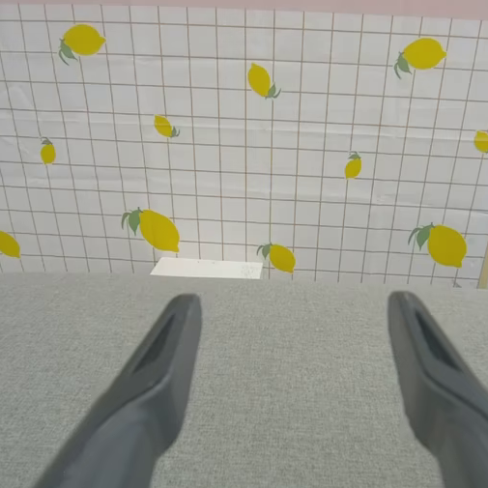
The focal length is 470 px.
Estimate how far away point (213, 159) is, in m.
0.890
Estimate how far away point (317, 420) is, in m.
0.279
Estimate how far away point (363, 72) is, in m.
0.808
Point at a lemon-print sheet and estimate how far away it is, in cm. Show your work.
Pixel: (106, 138)
Edge pixels: (179, 255), (185, 8)
Size in pixels = sqrt((185 - 179)^2 + (255 - 8)^2) = 247 px
Actual size ≈ 45.4 cm
Depth = focal length * actual size / size in pixels = 470 * 45.4 / 247 = 86.4 cm
